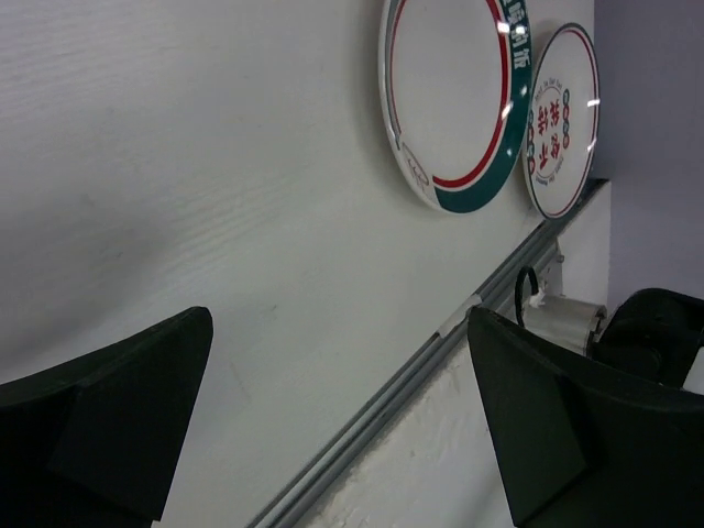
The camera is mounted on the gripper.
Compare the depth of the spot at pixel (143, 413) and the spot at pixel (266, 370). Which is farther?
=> the spot at pixel (266, 370)
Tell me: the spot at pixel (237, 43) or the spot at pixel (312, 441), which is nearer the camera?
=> the spot at pixel (237, 43)
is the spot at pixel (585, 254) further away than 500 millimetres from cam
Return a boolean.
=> true
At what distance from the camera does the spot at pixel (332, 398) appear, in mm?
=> 289 millimetres
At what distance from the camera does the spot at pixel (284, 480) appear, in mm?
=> 272 millimetres
